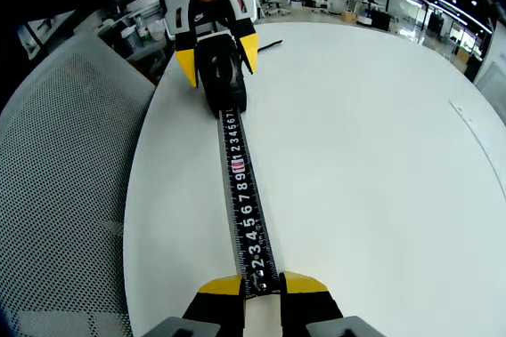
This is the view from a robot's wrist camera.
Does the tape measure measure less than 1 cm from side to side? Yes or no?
No.
